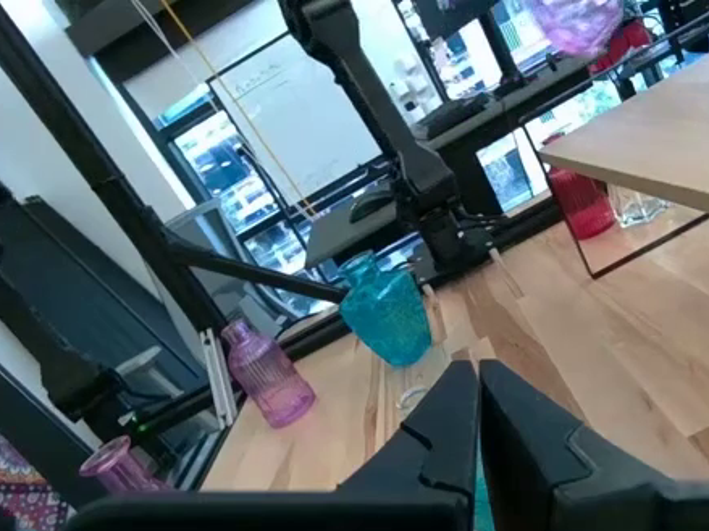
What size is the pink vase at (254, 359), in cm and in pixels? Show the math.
Actual span ≈ 13.8 cm
Edges: (228, 325), (299, 417)
Apparent span = √((299 - 228)² + (417 - 325)²) = 116 px
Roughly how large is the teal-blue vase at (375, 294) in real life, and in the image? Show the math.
Actual span ≈ 13.3 cm
Edges: (357, 257), (410, 364)
Apparent span = √((410 - 357)² + (364 - 257)²) = 119 px
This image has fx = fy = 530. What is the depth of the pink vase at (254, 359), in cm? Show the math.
Distance = focal length × actual span / apparent span = 530 × 13.8 / 116 = 63.1 cm
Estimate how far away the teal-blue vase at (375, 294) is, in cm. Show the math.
Distance = focal length × actual span / apparent span = 530 × 13.3 / 119 = 59.2 cm
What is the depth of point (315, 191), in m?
3.42
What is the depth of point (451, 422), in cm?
7.5
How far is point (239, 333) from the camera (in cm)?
62.0
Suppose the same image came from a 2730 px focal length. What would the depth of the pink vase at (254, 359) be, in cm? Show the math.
Distance = focal length × actual span / apparent span = 2730 × 13.8 / 116 = 324.8 cm
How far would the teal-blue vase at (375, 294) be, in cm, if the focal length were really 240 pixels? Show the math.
Distance = focal length × actual span / apparent span = 240 × 13.3 / 119 = 26.8 cm
